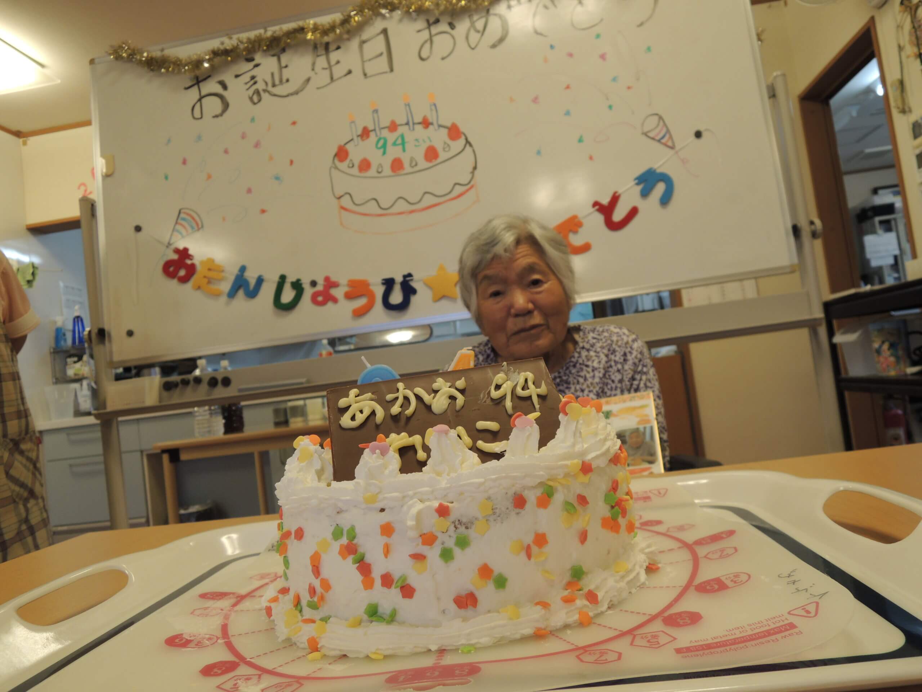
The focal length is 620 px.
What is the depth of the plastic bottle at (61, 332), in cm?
508.2
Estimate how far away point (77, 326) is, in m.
5.070
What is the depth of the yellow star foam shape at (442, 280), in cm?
229.1
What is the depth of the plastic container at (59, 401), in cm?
501.6
